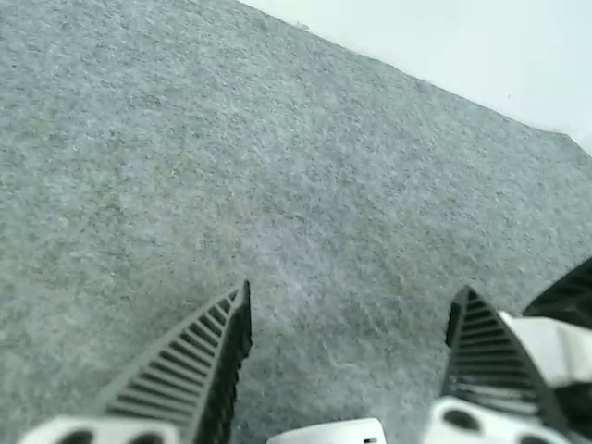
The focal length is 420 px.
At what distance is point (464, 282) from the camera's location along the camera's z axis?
1.011ft

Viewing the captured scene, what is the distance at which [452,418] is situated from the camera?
7.1 centimetres

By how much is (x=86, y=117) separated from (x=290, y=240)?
0.13m

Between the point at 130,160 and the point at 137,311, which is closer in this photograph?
the point at 137,311

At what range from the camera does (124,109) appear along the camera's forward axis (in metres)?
0.24

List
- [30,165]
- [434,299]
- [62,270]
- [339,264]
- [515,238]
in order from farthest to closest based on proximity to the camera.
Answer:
[515,238], [434,299], [339,264], [30,165], [62,270]

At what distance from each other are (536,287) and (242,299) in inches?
13.01

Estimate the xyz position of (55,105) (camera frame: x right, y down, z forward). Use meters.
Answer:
(-0.127, -0.062, 0.222)

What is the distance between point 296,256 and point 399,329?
76mm

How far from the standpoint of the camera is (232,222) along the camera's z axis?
23.4 cm

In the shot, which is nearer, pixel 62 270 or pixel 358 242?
pixel 62 270

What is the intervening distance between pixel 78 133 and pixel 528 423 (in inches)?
8.97

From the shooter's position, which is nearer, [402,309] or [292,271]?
[292,271]

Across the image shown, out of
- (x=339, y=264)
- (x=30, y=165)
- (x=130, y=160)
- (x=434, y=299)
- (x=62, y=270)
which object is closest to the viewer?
(x=62, y=270)

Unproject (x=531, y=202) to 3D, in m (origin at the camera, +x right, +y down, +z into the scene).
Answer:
(0.259, -0.023, 0.458)

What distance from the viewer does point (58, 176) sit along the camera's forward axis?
19.9 centimetres

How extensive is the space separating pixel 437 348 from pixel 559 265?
223mm

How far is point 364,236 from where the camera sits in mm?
284

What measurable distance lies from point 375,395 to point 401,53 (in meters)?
0.40

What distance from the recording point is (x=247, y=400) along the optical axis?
0.594ft

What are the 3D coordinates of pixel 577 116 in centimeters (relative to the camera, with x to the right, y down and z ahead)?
(43.8, -16.5, 64.5)

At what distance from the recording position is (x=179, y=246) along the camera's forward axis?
0.21 meters

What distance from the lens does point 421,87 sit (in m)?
0.50
